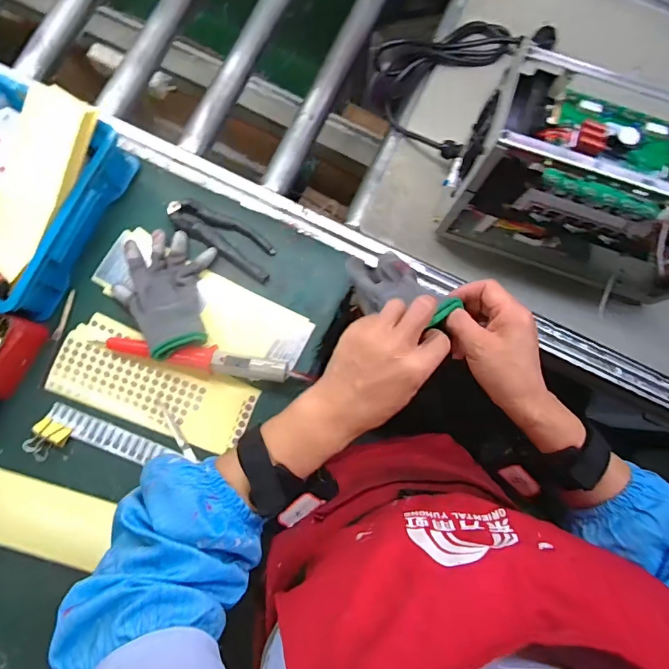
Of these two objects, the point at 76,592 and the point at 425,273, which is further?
the point at 425,273

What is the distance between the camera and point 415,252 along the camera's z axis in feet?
2.293

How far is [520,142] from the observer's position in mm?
474

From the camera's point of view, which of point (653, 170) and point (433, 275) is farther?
point (433, 275)

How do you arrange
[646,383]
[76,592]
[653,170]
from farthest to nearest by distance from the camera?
1. [646,383]
2. [653,170]
3. [76,592]

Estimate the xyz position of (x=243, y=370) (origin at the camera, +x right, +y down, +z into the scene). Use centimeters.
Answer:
(-12.1, 4.7, 59.6)

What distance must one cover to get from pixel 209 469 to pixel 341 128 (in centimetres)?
87.3

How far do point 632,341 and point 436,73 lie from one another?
21.73 inches

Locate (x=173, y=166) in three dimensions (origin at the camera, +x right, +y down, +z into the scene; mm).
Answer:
(-251, -260, 696)

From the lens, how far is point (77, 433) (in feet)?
1.964

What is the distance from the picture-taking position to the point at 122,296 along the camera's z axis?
623 mm

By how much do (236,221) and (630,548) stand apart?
591 mm

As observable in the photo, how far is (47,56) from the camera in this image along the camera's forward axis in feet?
2.463

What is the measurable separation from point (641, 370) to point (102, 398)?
31.55 inches

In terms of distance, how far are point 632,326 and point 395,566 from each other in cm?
65.8

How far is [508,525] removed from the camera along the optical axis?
334 millimetres

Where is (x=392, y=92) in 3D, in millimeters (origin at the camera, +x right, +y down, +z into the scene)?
(96, -400, 741)

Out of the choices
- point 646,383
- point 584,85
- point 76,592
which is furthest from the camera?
point 646,383

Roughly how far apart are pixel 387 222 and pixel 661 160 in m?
0.347

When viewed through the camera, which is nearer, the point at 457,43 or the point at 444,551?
the point at 444,551

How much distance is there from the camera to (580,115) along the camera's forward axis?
51.2 centimetres

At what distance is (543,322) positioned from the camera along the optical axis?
70.6 cm

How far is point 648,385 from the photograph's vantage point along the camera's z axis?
69.8 cm
